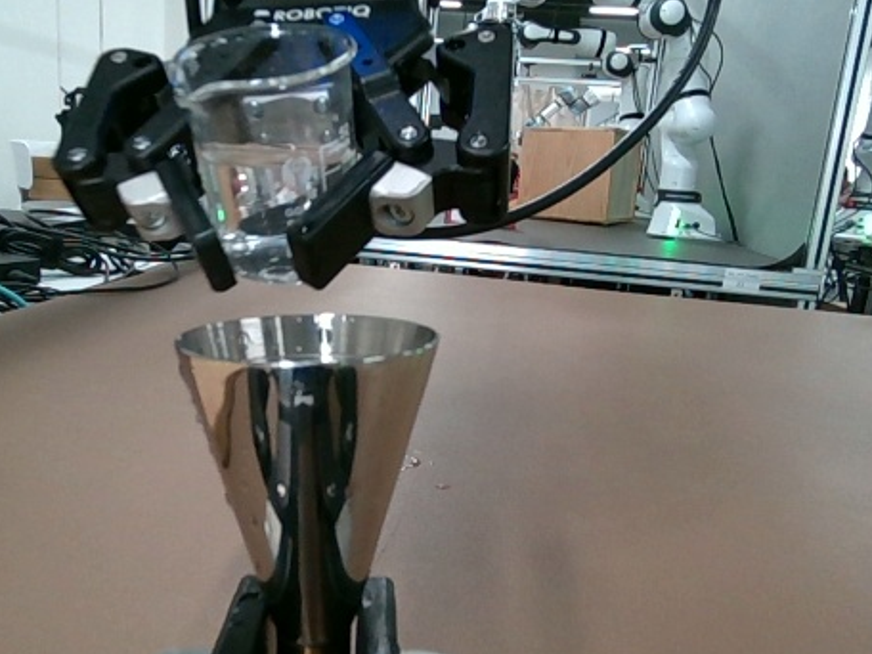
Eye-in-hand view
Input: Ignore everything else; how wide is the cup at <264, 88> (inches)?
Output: 2.0 inches.
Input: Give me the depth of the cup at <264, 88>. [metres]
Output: 0.215 metres.
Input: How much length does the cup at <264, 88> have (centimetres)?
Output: 7.7 centimetres.
